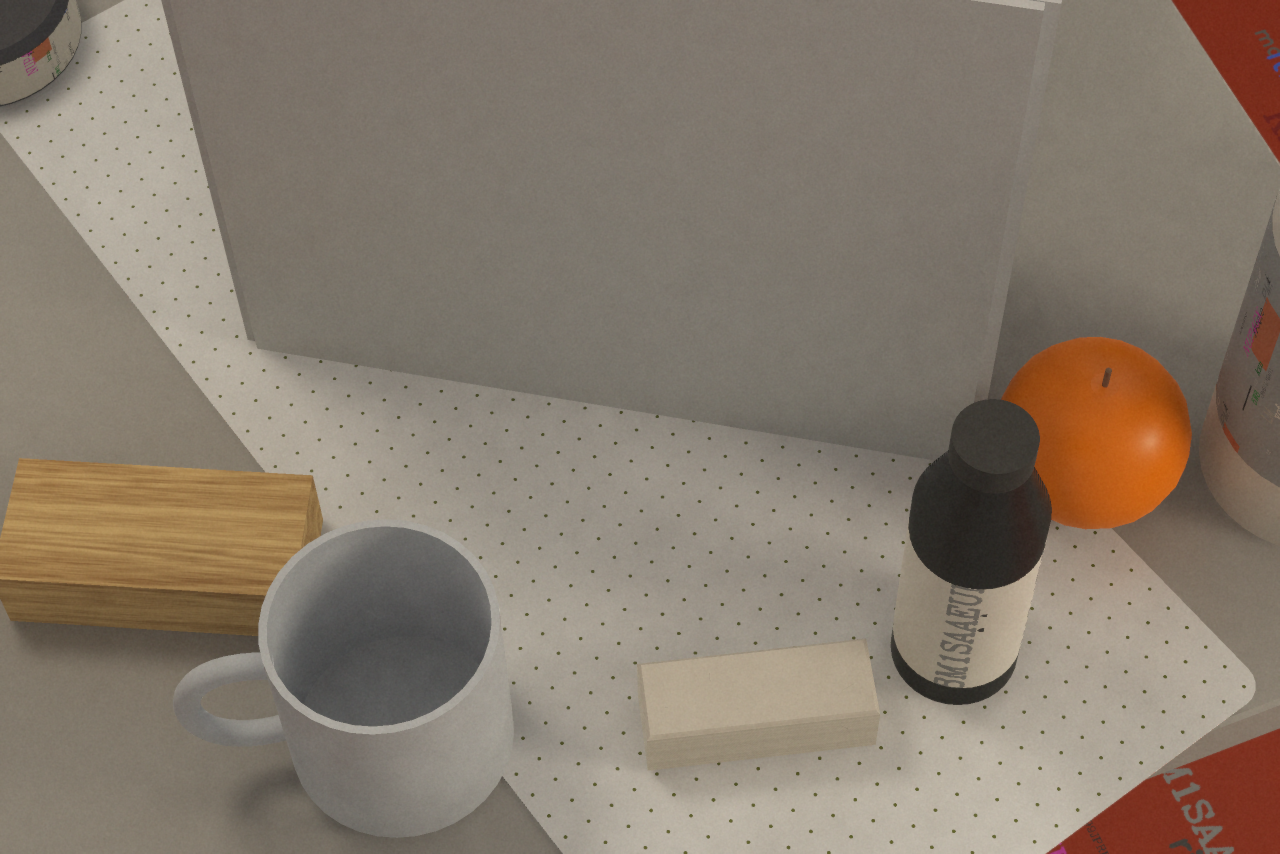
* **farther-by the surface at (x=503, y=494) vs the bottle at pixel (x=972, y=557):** 148 millimeters
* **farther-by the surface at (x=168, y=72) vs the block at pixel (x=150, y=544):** 170 millimeters
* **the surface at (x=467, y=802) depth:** 970 millimeters
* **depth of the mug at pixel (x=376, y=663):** 1008 millimeters
